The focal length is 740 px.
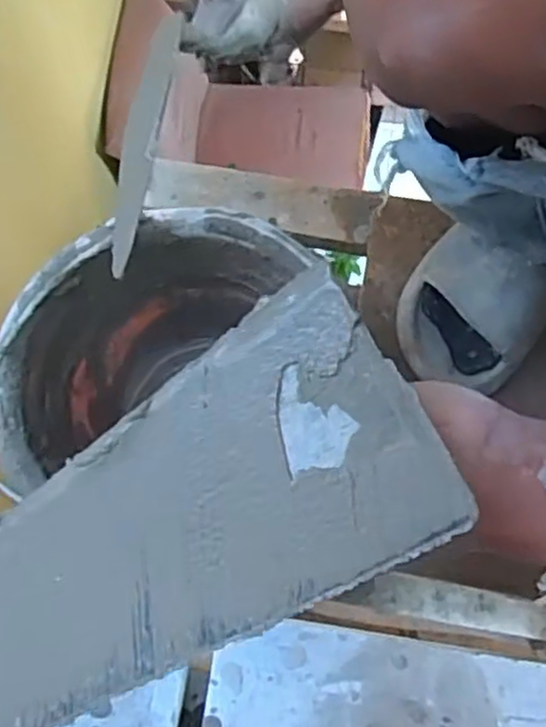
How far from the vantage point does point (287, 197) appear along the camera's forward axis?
2.412ft

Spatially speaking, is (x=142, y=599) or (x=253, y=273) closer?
(x=142, y=599)

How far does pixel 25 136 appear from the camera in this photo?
1754mm

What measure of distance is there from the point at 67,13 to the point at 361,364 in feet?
5.437

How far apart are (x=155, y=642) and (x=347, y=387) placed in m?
0.135

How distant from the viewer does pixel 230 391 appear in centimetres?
31.8

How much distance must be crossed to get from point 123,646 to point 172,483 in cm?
7.2

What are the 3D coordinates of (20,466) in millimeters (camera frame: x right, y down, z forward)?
(-168, 67, 507)

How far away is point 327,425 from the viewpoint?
29.6cm

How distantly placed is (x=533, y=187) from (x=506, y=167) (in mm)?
18

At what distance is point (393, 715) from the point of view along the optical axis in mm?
839

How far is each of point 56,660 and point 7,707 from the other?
0.035 meters

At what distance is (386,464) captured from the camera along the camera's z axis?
283 millimetres

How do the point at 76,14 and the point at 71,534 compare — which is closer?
the point at 71,534

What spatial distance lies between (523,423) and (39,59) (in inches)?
66.15

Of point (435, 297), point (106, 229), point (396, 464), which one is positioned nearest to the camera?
point (396, 464)

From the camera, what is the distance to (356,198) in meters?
0.728

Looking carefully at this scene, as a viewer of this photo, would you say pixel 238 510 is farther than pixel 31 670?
No

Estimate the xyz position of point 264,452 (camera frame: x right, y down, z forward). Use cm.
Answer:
(-0.4, 3.5, 30.7)

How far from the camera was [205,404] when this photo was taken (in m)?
0.323

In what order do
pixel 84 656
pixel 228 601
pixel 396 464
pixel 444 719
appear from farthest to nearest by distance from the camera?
pixel 444 719 > pixel 84 656 > pixel 228 601 > pixel 396 464

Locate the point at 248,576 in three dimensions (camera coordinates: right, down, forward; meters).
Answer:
(-0.010, 0.082, 0.307)

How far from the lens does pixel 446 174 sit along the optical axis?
39.5cm
